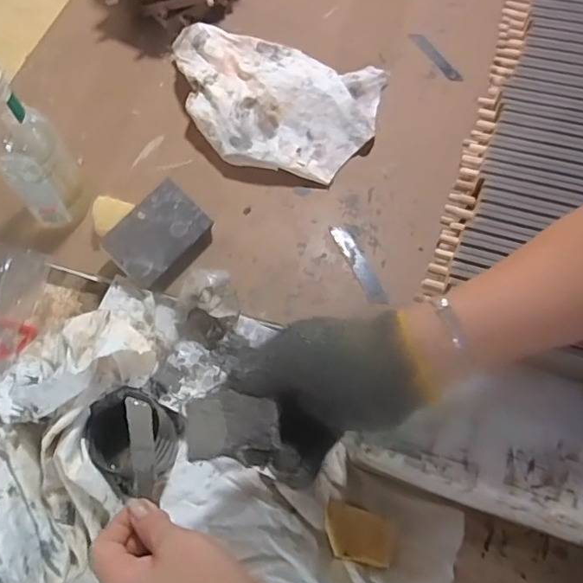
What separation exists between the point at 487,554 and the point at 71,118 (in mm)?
666

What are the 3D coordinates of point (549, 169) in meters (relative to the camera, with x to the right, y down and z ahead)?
(0.279, -0.133, 0.591)

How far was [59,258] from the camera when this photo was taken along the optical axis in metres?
0.585

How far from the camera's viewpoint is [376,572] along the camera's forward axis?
45.5cm

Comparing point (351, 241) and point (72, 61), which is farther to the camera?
point (72, 61)

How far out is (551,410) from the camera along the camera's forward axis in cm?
41.7

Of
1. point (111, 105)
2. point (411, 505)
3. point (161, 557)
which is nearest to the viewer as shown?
point (161, 557)

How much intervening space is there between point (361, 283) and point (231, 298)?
134 mm

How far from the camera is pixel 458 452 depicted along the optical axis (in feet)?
1.345

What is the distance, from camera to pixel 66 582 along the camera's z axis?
44.4 centimetres

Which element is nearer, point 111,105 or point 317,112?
point 317,112

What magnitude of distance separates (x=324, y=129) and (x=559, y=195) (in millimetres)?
263

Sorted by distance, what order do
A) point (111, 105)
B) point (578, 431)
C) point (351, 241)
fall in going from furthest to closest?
point (111, 105), point (351, 241), point (578, 431)

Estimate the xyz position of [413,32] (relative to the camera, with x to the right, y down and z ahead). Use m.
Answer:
(0.166, -0.354, 0.719)

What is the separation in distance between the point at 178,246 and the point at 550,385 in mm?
352

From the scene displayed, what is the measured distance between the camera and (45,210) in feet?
1.812

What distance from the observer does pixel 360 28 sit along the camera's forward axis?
72.9cm

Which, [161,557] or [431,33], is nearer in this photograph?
[161,557]

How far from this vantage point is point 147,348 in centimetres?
45.7

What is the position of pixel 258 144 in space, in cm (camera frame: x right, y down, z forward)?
(-3.8, -16.5, 59.1)

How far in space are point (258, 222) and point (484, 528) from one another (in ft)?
1.166

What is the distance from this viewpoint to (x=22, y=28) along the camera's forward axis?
0.795m

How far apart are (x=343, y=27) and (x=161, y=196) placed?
388mm
